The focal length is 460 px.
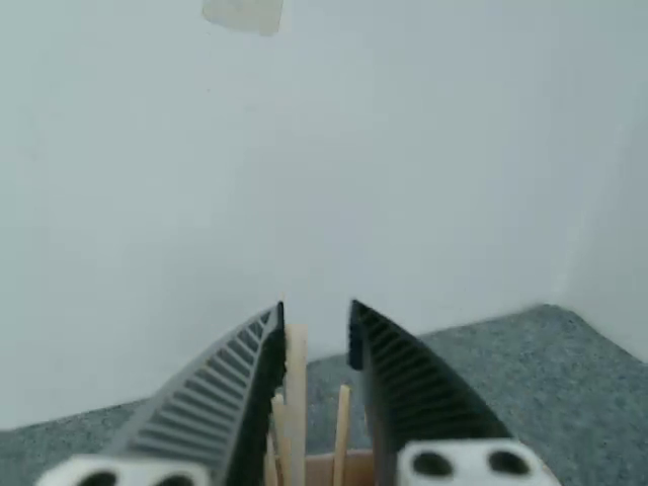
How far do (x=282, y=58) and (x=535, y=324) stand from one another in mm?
513

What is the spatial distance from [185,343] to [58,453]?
0.129m

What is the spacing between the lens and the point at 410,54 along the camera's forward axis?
1.271ft

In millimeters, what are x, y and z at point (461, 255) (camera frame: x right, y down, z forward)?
(167, 14, 551)

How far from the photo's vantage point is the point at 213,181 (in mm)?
360

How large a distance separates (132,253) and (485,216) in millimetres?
386

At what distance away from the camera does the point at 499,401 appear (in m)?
0.498

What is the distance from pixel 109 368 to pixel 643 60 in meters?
0.664

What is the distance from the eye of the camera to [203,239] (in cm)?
38.0

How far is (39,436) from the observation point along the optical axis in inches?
15.06

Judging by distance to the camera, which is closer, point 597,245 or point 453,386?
point 453,386

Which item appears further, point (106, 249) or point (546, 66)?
point (546, 66)

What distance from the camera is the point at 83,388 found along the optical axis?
394 millimetres

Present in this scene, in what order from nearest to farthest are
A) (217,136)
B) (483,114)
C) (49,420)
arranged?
1. (217,136)
2. (49,420)
3. (483,114)

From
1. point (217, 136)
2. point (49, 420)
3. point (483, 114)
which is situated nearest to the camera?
point (217, 136)

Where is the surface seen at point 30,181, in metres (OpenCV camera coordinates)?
(-0.192, -0.041, 0.302)

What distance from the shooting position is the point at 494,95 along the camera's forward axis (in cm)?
45.4

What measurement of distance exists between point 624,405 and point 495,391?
15.1 centimetres

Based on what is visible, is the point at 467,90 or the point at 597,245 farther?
the point at 597,245

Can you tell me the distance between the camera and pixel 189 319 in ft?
1.353

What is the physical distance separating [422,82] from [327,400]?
0.318m

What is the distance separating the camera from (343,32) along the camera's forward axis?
350mm

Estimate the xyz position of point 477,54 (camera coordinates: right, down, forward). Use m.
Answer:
(0.142, -0.173, 0.420)
